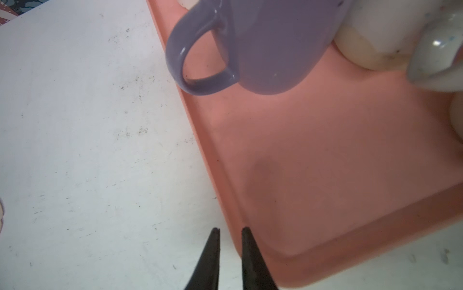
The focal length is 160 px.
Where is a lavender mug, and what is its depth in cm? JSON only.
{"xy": [274, 36], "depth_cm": 8.0}
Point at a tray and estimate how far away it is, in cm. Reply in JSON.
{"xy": [333, 160], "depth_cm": 12.0}
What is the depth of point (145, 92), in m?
0.170
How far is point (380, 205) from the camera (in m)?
0.109
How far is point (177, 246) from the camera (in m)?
0.130
